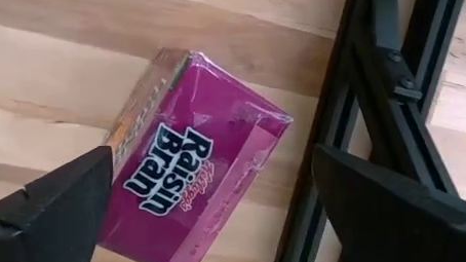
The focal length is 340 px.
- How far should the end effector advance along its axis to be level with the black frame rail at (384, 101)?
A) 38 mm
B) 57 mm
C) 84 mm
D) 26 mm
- C
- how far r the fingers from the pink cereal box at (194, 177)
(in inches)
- 0.4 in.
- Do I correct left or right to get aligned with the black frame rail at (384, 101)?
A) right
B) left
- A
